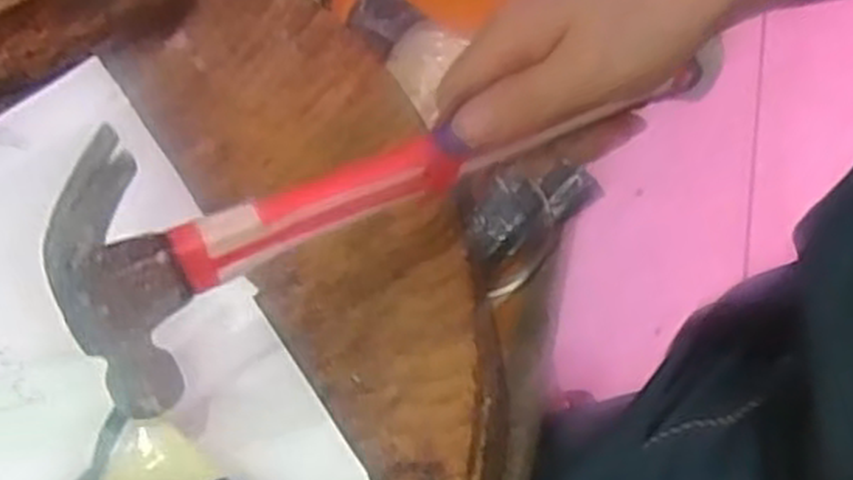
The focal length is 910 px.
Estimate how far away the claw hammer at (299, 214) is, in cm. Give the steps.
Opposite edges: (130, 415), (700, 66)
Physical size parallel to the image plane ≈ 24.9 cm
Apparent size = √((700 - 130)² + (415 - 66)²) = 668 px
Distance = focal length · physical size / apparent size = 910 · 24.9 / 668 = 33.9 cm
